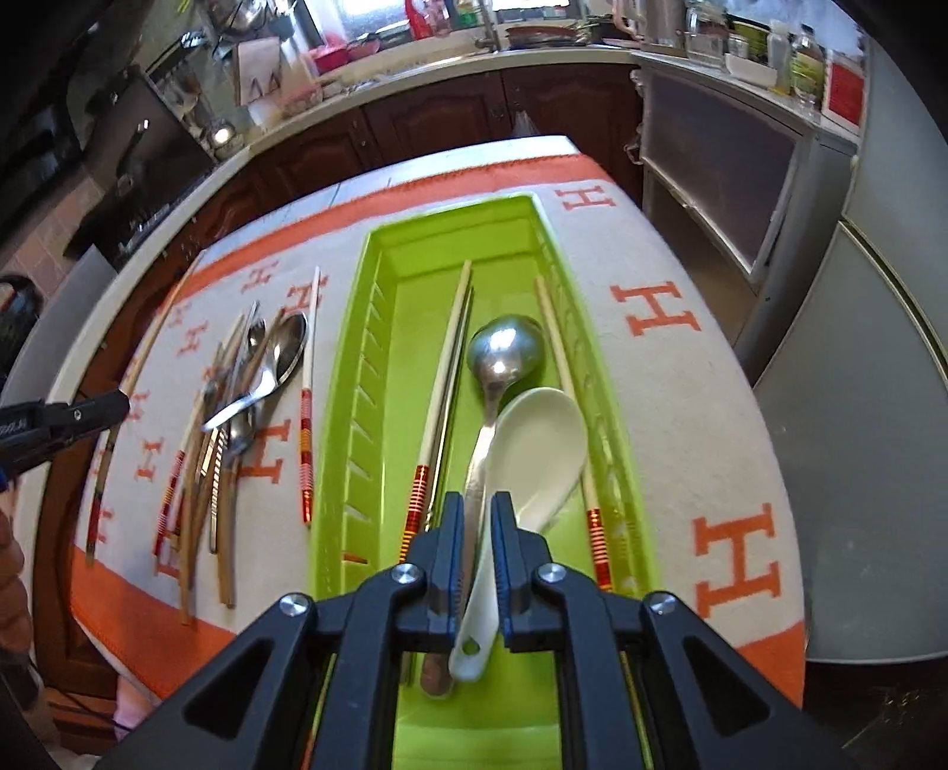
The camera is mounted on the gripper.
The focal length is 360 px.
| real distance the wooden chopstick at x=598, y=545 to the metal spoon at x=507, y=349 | 105 mm |
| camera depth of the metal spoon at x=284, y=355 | 237 mm |
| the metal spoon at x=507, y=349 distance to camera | 184 mm |
